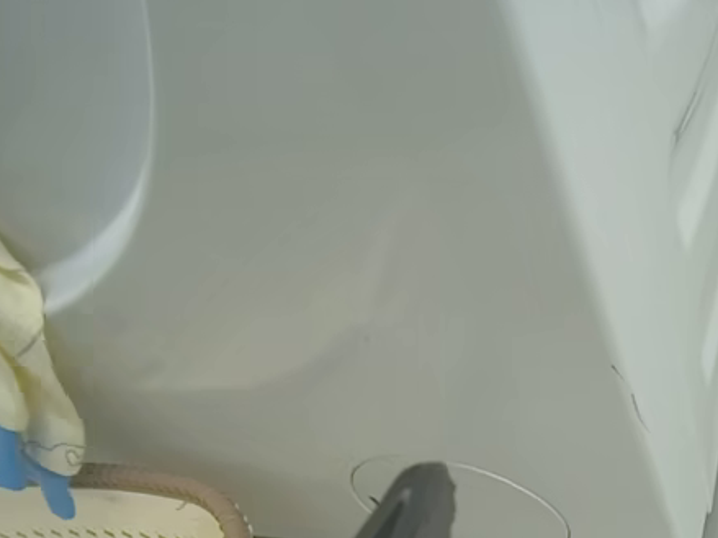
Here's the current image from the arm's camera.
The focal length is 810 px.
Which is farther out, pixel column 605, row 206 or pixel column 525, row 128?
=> pixel column 605, row 206
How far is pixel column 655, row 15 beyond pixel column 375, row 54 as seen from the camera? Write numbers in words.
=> seven centimetres
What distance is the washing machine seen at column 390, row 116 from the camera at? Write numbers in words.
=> twenty centimetres
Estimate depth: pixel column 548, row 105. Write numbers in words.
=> eighteen centimetres
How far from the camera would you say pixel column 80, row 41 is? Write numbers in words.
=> twenty-five centimetres
